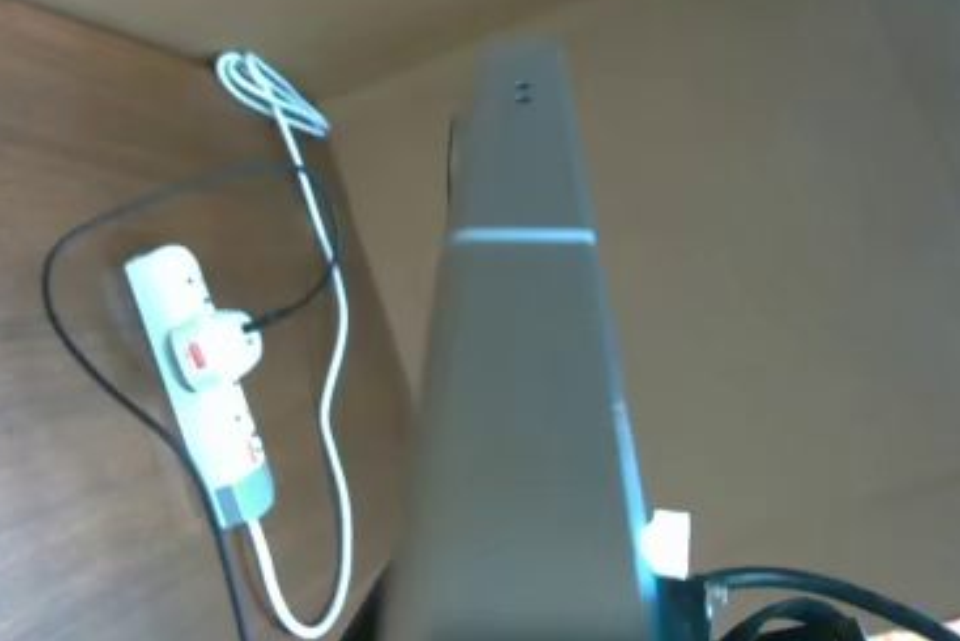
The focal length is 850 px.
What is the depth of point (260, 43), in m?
0.790
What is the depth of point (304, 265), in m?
0.848
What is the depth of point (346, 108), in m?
0.994
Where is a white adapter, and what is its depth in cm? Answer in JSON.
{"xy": [205, 349], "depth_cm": 56.7}
